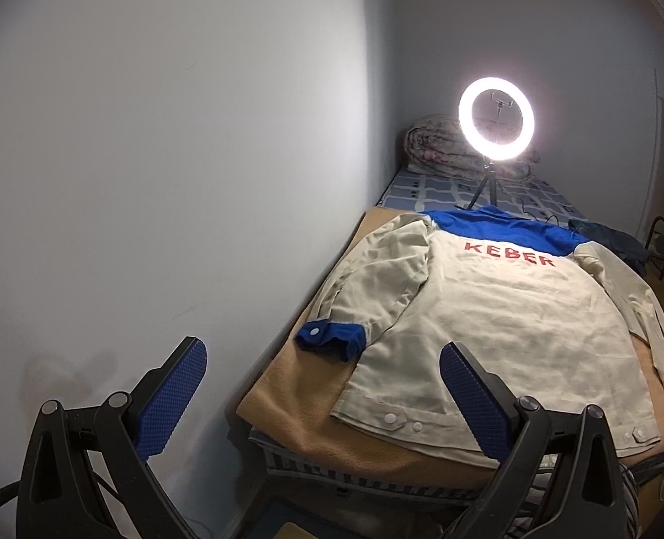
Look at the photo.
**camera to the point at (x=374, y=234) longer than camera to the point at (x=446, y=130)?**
No

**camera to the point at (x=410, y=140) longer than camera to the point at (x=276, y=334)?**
Yes

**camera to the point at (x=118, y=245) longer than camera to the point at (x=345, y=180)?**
No

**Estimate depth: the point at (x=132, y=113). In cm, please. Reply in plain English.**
It's 14.4 centimetres away.

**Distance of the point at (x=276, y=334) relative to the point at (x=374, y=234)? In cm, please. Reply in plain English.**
Straight line: 38.4 centimetres.

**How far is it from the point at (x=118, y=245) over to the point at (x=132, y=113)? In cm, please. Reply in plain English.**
roughly 10.1 centimetres

